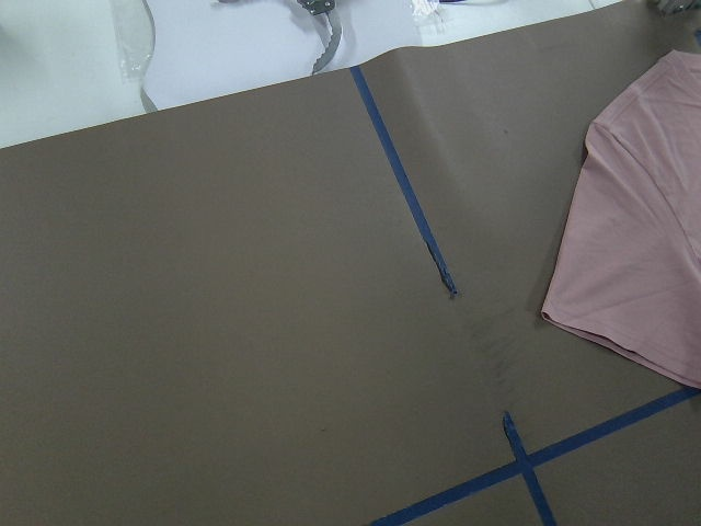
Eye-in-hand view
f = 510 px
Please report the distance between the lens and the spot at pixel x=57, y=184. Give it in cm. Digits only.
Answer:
44.2
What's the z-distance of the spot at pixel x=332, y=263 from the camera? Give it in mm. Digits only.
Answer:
447
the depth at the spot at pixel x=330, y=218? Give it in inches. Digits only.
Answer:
18.1
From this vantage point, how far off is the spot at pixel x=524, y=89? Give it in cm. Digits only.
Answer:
53.0
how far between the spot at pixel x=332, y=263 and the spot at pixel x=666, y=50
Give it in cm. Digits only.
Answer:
45.7
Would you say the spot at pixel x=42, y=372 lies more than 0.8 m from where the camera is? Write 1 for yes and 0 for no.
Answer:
0
